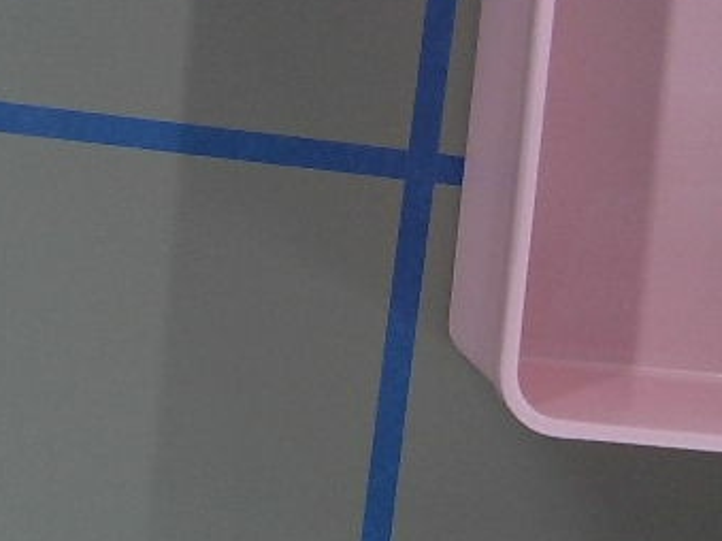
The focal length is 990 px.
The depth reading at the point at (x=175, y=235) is 326 millimetres.
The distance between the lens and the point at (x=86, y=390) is 322 millimetres.
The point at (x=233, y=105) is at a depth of 328 millimetres.
